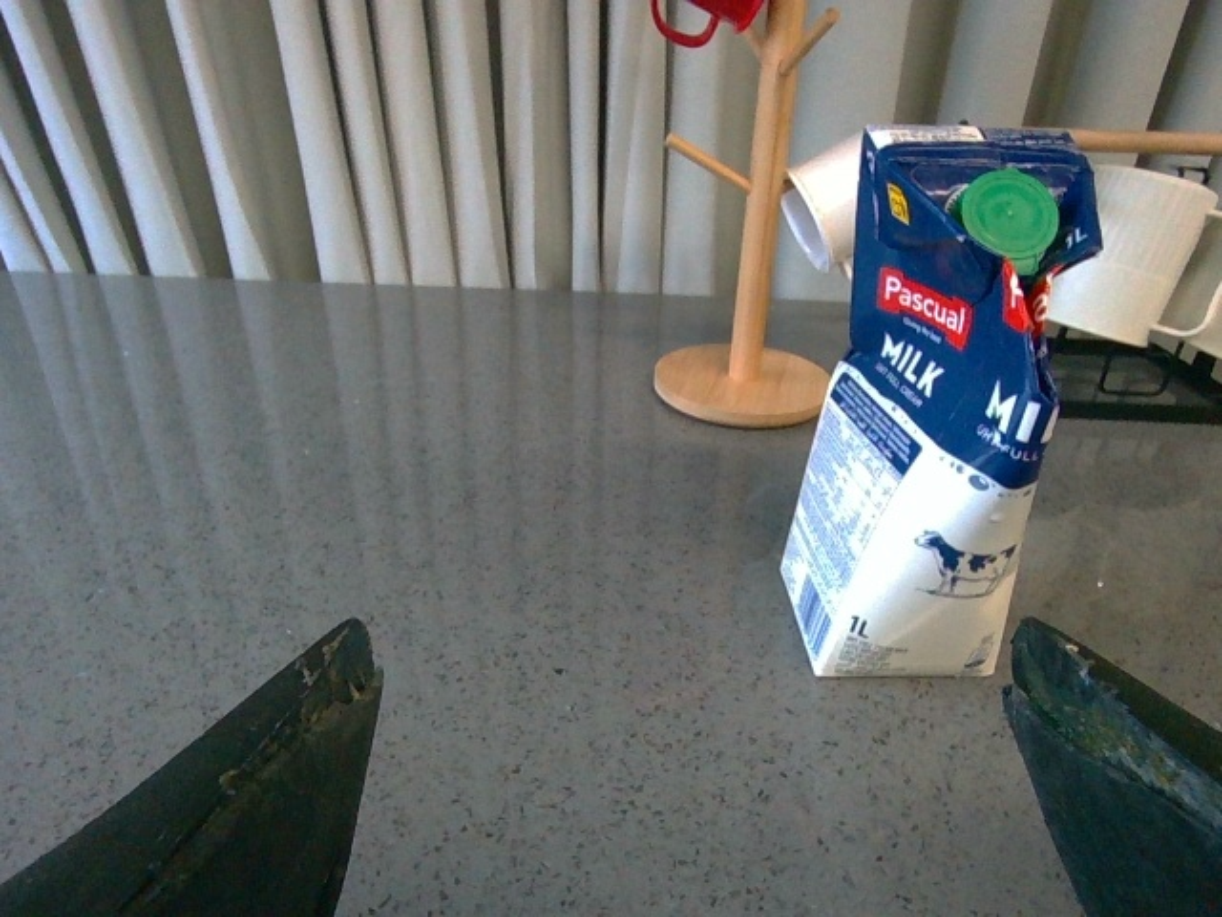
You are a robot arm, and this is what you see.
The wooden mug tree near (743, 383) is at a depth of 53.3 cm.
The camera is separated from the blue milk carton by 26.0 cm.
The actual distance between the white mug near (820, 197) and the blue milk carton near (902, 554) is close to 27.3 cm.
